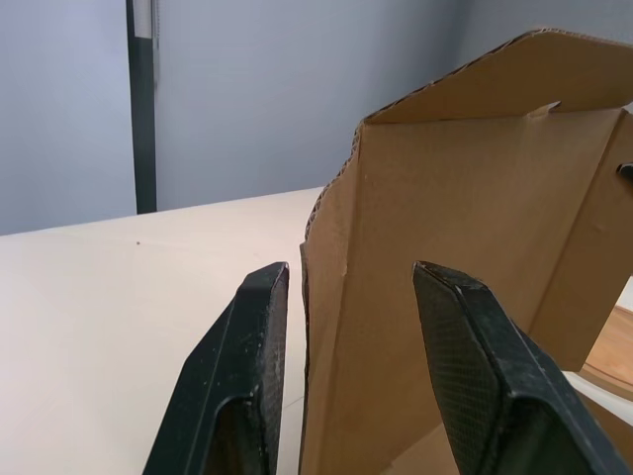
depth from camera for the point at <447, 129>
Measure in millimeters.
Roughly 125 mm.

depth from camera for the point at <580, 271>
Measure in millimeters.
Roughly 282 mm.

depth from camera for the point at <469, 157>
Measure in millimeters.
Roughly 140 mm.

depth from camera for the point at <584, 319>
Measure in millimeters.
Roughly 291 mm.

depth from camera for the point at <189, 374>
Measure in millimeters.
Roughly 62 mm.

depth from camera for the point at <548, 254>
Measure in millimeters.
Roughly 262 mm.

